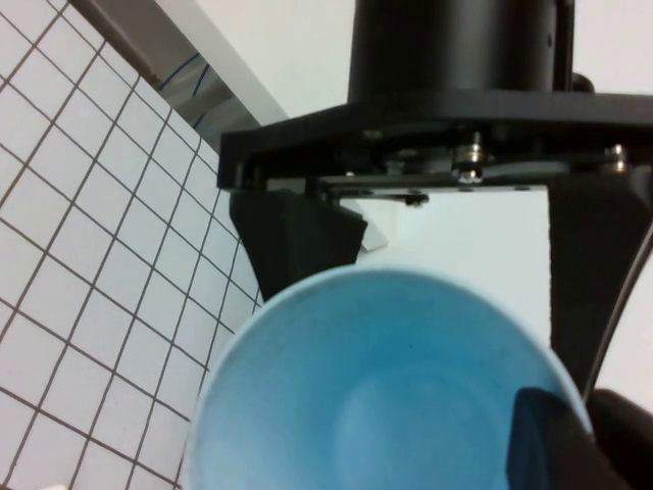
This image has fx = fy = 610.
Question: Tell me if the point at [20, 205] is beyond 800 millimeters from the camera.
Answer: nope

Question: The point at [186, 322] closer than 400 millimeters to the lens?
Answer: nope

Question: Estimate how far the point at [20, 205] lies from the point at [35, 394] in the physical scene. No need to be exact. Answer in a sentence.
Answer: The point at [35, 394] and the point at [20, 205] sit about 118 millimeters from each other.

Question: Order the point at [154, 391] and the point at [35, 394] by distance to the camera: which is closest? Answer in a sentence.
Answer: Looking at the point at [154, 391] and the point at [35, 394], the camera sits closer to the point at [35, 394].

Question: Length of the straight line joining the point at [154, 391] and the point at [562, 190]? No need to be exact. Answer in a sentence.
Answer: As the crow flies, the point at [154, 391] to the point at [562, 190] is 358 millimeters.

